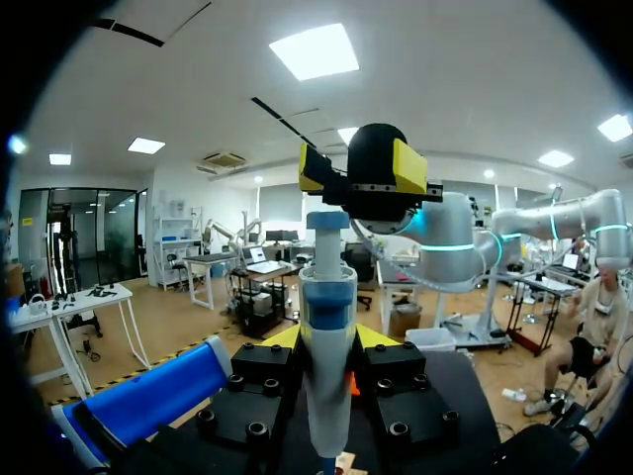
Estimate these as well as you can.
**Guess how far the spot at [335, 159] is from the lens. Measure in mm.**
3822 millimetres.

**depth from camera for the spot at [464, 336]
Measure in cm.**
174.0 centimetres.

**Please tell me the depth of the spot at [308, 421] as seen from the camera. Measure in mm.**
355 millimetres.

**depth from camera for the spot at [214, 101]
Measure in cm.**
165.1 centimetres.

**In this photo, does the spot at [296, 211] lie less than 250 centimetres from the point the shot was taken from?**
No.

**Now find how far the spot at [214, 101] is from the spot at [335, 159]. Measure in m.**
2.595 metres.

